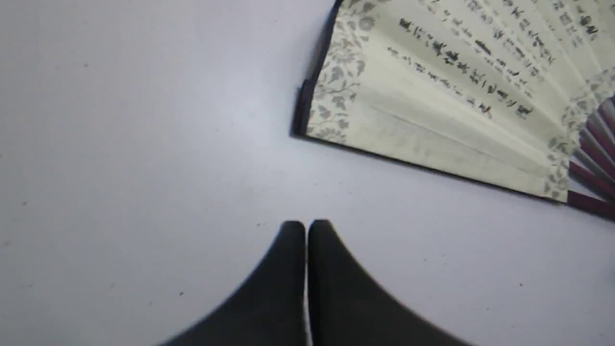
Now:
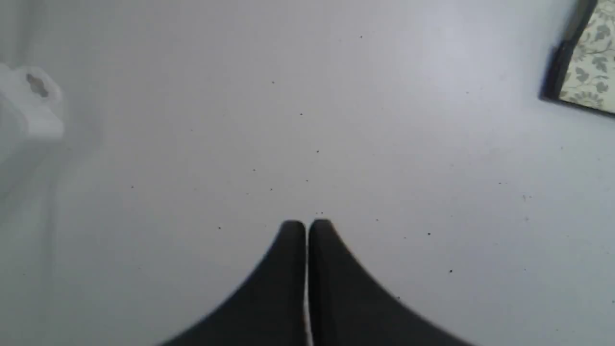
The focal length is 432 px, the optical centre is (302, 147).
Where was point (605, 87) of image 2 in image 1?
[346, 124]
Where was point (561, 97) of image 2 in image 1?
[308, 133]
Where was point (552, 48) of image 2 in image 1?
[297, 88]
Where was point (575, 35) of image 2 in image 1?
[314, 75]
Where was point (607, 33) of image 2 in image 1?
[341, 74]
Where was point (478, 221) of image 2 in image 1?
[237, 269]
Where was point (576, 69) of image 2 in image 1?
[319, 107]
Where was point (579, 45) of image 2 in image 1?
[319, 84]
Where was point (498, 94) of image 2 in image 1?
[249, 132]
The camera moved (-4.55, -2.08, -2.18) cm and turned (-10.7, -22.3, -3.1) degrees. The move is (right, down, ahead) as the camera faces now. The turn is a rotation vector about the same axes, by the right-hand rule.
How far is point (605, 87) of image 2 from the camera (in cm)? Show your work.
Match in image 1: (346, 124)
Lens distortion: small
With the camera's turn undone = (346, 124) rotated by (10.7, 22.3, 3.1) degrees = (542, 40)
Shift in x = 542 - 605 = -63 px
Pixels from centre = 542 - 302 = 240 px
Depth = (focal length * move right - pixels from centre * move ahead) / shift = (432 * (-4.55) - 240 * (-2.18)) / (-63) = (-1965.6 - (-523.2)) / (-63) = -1442.4 / (-63) = 22.9 cm
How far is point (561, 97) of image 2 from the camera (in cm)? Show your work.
Match in image 1: (308, 133)
Lens distortion: small
With the camera's turn undone = (308, 133) rotated by (10.7, 22.3, 3.1) degrees = (492, 50)
Shift in x = 492 - 561 = -69 px
Pixels from centre = 492 - 302 = 190 px
Depth = (focal length * move right - pixels from centre * move ahead) / shift = (432 * (-4.55) - 190 * (-2.18)) / (-69) = (-1965.6 - (-414.2)) / (-69) = -1551.4 / (-69) = 22.5 cm
